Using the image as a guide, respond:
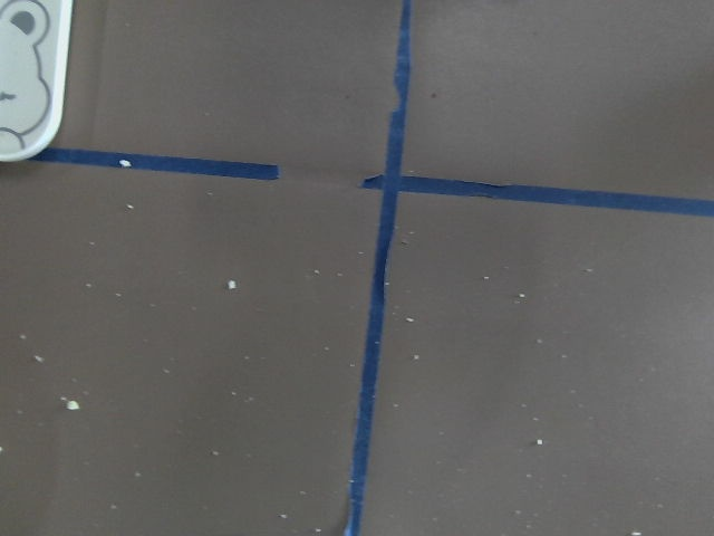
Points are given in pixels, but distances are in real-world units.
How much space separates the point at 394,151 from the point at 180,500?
10.25 inches

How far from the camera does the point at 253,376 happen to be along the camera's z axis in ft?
1.076

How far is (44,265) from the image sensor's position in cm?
33.6

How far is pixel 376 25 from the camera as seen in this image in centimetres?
33.0

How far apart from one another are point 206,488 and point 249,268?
0.142 m

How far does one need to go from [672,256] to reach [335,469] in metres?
0.247

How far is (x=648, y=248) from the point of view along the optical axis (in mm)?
318

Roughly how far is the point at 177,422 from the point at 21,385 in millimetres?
106

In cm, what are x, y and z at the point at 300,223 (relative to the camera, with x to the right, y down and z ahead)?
(-3.7, -2.7, 32.9)

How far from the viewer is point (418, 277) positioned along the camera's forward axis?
1.065 ft

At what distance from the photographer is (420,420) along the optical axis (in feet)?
1.058

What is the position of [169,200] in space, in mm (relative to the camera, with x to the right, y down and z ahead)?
(-122, -43, 333)

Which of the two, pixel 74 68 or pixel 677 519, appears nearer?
pixel 677 519

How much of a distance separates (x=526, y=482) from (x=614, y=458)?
56 millimetres

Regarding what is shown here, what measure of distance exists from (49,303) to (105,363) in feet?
0.178

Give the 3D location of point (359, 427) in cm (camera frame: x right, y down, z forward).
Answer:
(0.1, 10.1, 32.4)

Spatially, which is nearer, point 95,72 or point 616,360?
point 616,360

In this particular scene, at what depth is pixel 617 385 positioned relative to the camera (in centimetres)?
31.7

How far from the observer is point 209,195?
33.2cm

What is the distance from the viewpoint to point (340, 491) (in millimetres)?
323
